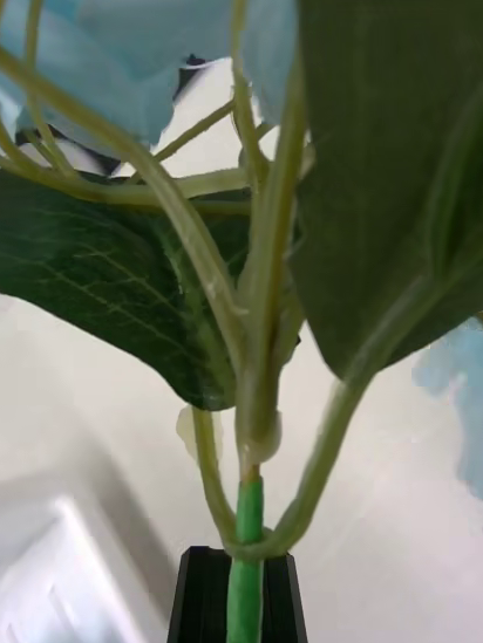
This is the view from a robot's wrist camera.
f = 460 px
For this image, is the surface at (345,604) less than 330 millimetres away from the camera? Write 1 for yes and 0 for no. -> 1
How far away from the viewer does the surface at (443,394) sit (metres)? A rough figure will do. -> ~0.26 metres
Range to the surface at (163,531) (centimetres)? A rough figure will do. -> ~31 centimetres
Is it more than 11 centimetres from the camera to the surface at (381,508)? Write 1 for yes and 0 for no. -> 1
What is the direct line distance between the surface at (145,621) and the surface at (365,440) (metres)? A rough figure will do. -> ~0.16 metres
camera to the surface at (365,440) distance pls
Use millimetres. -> ~270 millimetres
